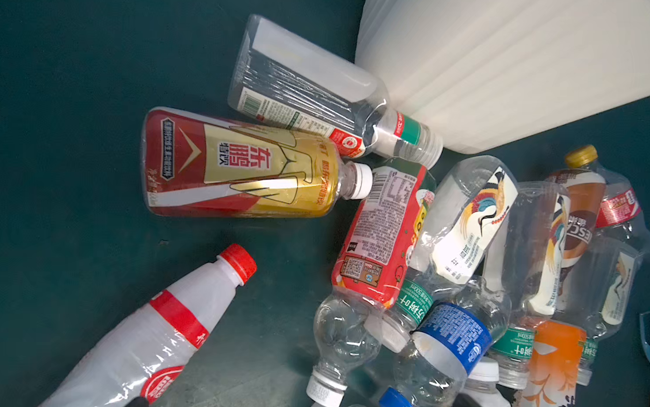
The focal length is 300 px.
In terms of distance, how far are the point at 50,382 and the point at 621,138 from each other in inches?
30.18

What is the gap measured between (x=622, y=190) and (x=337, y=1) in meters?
0.40

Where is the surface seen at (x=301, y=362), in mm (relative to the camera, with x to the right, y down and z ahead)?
(-23, 139, 265)

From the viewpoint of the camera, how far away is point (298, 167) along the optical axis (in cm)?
22.3

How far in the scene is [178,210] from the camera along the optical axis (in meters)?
0.20

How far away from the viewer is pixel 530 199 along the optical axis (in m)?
0.32

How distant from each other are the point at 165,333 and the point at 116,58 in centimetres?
21.2

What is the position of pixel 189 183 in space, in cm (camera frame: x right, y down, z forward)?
(-9.0, -1.1, 19.1)

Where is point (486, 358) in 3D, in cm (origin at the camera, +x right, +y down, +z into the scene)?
(16.5, 15.1, 31.0)

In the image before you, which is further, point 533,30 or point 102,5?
point 102,5

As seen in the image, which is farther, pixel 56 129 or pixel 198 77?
pixel 198 77

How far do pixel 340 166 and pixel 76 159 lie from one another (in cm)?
20.6

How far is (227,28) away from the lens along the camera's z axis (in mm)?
283

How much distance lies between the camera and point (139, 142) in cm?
23.9

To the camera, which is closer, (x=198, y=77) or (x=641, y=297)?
(x=198, y=77)

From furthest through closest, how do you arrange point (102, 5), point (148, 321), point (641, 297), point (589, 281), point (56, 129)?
point (641, 297), point (589, 281), point (102, 5), point (56, 129), point (148, 321)

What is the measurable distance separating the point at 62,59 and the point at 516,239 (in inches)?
17.14

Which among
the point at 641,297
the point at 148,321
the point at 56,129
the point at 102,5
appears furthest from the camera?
the point at 641,297

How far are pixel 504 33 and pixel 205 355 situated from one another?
0.31m

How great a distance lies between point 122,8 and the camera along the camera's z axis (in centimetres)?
25.0

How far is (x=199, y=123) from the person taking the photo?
0.660 ft

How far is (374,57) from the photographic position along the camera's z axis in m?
0.28

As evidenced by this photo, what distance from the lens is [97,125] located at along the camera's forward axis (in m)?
0.23
